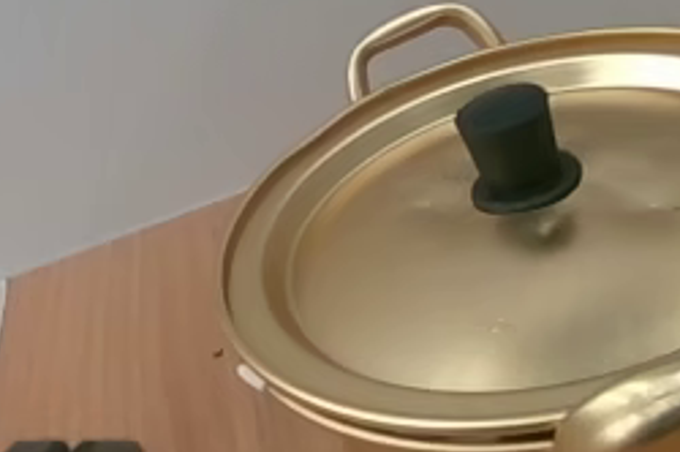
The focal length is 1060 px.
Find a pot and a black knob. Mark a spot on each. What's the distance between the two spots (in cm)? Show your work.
Pot: at (569, 276), depth ≈ 24.0 cm
Black knob: at (529, 170), depth ≈ 26.0 cm
Offset in the image plane ≈ 2.5 cm
Depth offset = 26.0 - 24.0 = 2.0 cm
Straight-line distance = √(offset in the image plane² + depth offset²) = √(2.5² + 2.0²) = 3.2 cm
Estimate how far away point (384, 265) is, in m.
0.274
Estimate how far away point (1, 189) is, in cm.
49.2
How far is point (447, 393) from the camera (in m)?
0.228
